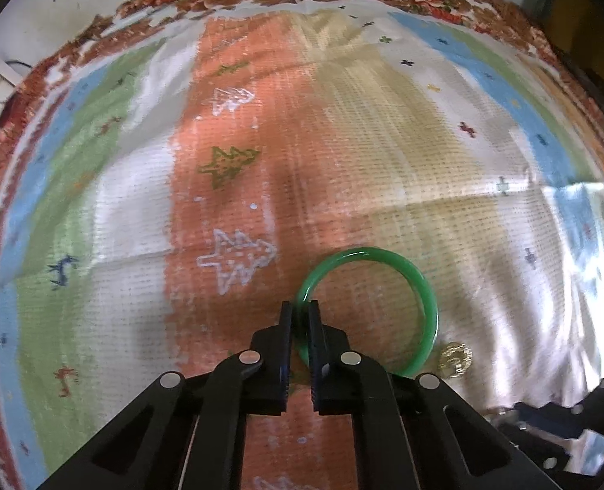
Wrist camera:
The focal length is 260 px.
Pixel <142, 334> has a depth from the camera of 4.5in.
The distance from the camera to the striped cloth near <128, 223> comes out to 5.5in.
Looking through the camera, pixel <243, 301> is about 4.9in away.
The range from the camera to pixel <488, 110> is 7.0in.
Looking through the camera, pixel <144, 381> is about 4.1in away.
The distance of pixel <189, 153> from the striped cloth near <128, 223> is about 2.5in.
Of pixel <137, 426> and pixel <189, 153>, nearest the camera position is pixel <137, 426>.
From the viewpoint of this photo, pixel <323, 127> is 6.5in away.
